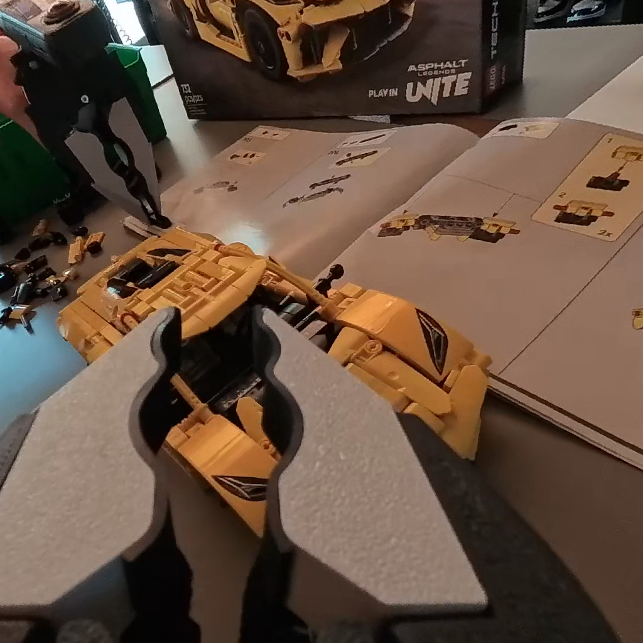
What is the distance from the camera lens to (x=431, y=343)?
0.225 metres

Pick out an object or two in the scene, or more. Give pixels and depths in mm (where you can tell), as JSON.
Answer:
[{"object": "yellow car", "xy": [377, 324], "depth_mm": 232}, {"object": "tabletop", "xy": [599, 578]}, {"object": "manual", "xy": [599, 284], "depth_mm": 278}]

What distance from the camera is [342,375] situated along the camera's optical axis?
0.108 meters

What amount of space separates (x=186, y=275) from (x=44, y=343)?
190 millimetres

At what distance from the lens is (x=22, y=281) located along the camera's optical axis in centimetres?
46.5

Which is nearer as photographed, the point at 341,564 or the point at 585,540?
the point at 341,564

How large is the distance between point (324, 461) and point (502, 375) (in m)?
0.181

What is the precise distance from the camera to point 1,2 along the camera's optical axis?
1.119ft

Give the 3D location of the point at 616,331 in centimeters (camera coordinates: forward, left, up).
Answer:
(25.6, -12.7, -0.7)

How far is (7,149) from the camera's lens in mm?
536

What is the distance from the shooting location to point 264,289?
0.921 ft

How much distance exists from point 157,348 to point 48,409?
2.9 cm

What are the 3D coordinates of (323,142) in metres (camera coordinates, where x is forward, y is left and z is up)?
(0.491, 0.004, 0.162)

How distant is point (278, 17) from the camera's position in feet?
1.641

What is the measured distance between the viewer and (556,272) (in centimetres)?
29.0

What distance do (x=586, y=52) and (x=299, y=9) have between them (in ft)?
0.785
